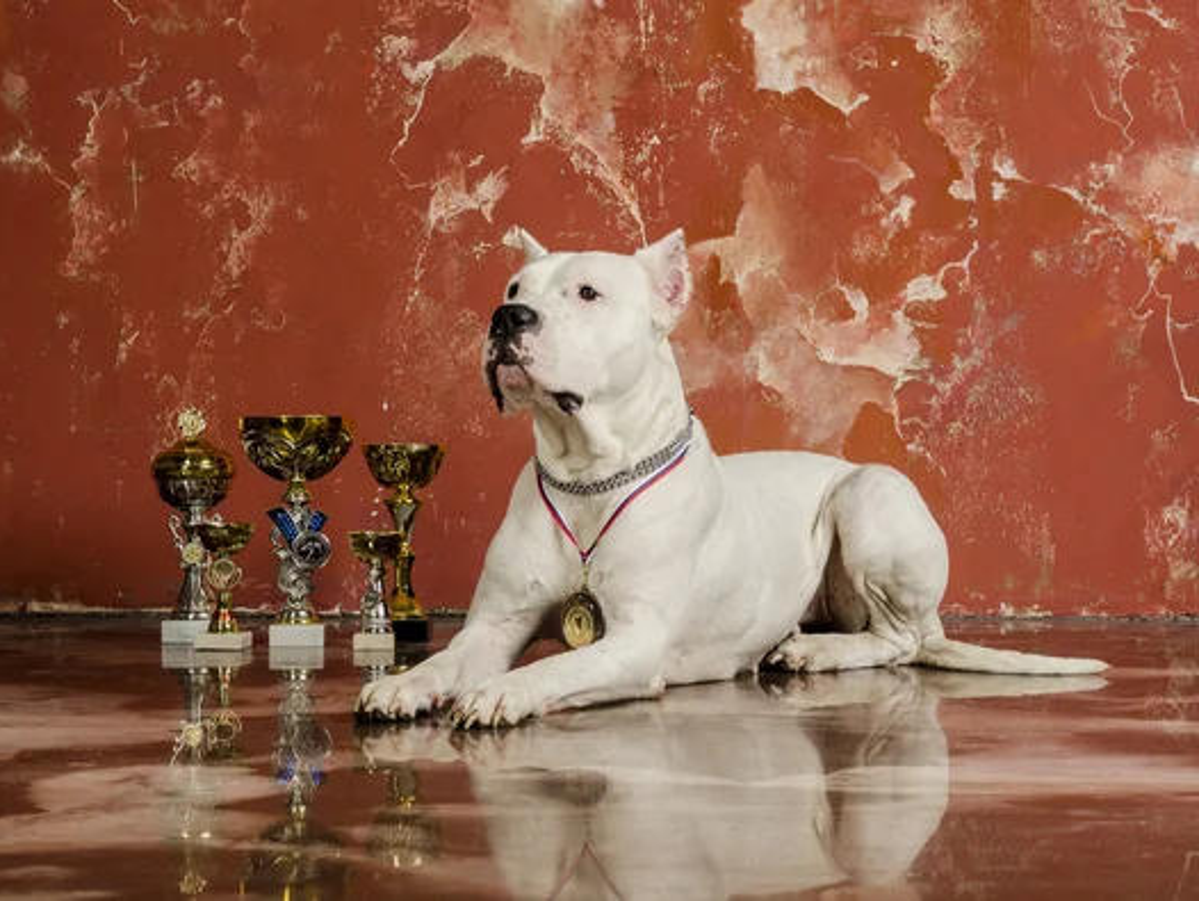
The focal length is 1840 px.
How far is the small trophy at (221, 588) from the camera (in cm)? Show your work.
Edges: (224, 522), (223, 650)
Actual size ≈ 34.9 cm
Apparent size = √((224 − 223)² + (650 − 522)²) = 128 px
Depth = focal length × actual size / apparent size = 1840 × 34.9 / 128 = 501.7 cm
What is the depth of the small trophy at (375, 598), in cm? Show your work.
Edges: (374, 530), (374, 651)
Actual size ≈ 33.5 cm
Apparent size = 651 − 530 = 121 px
Depth = focal length × actual size / apparent size = 1840 × 33.5 / 121 = 509.4 cm
